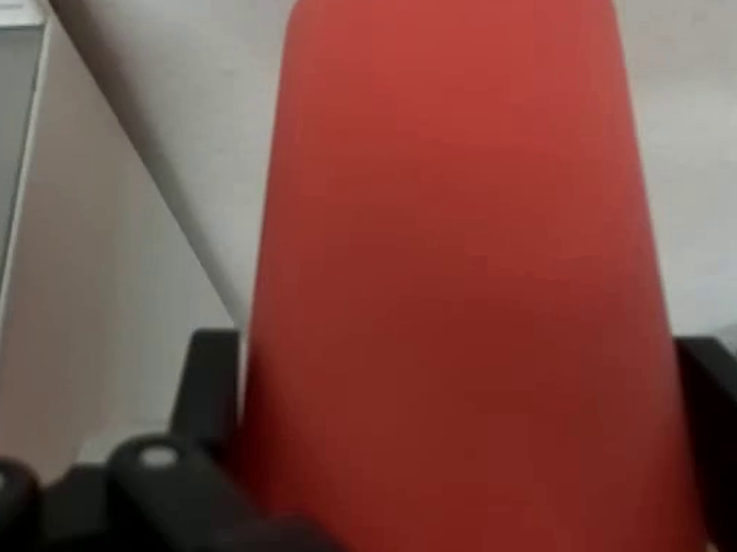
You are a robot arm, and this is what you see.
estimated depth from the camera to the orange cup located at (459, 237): 147 millimetres
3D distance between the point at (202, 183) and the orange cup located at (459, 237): 199 millimetres
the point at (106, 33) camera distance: 258 millimetres
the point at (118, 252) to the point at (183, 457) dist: 156 millimetres
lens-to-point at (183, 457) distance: 118 millimetres
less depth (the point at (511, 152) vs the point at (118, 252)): The point at (511, 152)
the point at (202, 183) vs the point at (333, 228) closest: The point at (333, 228)
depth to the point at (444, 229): 147 millimetres
